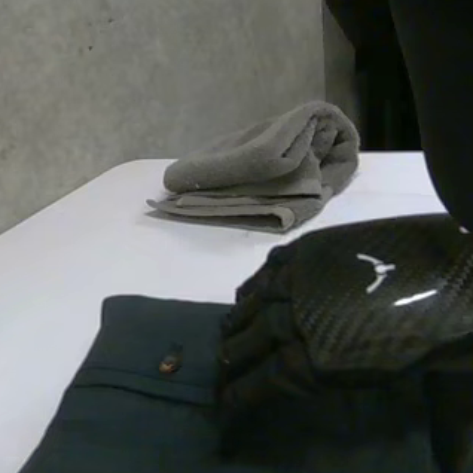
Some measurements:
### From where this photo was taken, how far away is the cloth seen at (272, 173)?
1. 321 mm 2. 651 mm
2

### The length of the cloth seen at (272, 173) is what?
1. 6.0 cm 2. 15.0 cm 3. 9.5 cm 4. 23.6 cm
4

